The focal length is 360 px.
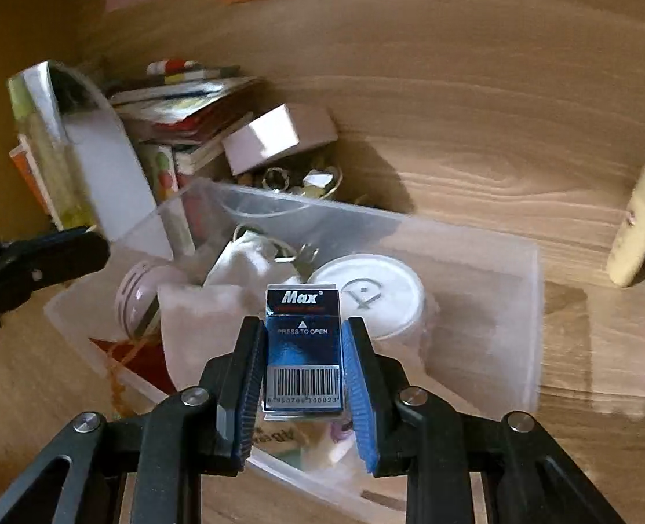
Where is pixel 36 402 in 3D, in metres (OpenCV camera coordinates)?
(-0.224, 0.118, 0.201)

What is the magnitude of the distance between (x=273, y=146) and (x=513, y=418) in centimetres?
24.5

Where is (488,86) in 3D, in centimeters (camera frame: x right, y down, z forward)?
(13.2, -13.4, 23.3)

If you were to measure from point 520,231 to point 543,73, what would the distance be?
0.480 feet

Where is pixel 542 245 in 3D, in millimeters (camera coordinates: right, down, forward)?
(203, -13, 285)

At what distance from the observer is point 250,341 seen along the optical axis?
103mm

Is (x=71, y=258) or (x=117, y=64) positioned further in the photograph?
(x=117, y=64)

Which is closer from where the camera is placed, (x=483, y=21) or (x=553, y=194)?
(x=483, y=21)

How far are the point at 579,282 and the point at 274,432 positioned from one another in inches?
10.42

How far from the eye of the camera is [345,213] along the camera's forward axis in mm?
228

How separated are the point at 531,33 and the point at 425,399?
263 millimetres

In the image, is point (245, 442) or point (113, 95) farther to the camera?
point (113, 95)

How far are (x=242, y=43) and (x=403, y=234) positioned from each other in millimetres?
235

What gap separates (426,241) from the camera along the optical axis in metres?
0.213

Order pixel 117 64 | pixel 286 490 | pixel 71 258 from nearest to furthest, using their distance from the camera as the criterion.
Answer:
pixel 71 258 → pixel 286 490 → pixel 117 64

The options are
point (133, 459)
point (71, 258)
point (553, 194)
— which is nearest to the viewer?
point (133, 459)

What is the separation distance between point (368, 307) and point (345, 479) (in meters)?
0.089

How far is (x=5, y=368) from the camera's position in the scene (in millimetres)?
224

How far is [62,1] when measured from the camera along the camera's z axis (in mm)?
284

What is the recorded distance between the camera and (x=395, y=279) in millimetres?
194

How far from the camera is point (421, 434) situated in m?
0.069

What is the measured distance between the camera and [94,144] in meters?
0.269

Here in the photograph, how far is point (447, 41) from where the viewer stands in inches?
8.81
